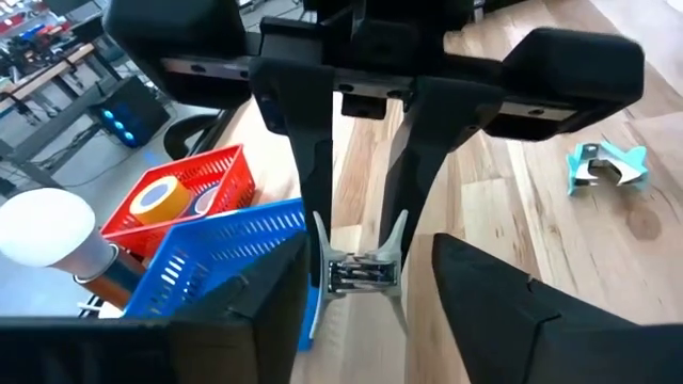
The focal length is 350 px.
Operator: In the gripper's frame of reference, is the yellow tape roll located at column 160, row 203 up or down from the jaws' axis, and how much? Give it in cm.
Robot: Down: 8.3cm
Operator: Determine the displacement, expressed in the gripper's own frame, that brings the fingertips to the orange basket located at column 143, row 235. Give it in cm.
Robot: Left: 21.6cm / down: 10.3cm / forward: 21.9cm
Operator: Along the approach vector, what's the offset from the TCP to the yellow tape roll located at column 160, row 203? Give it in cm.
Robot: ~25.8cm
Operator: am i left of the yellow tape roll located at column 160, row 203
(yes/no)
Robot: No
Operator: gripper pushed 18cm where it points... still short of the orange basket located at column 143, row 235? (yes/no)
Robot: Yes
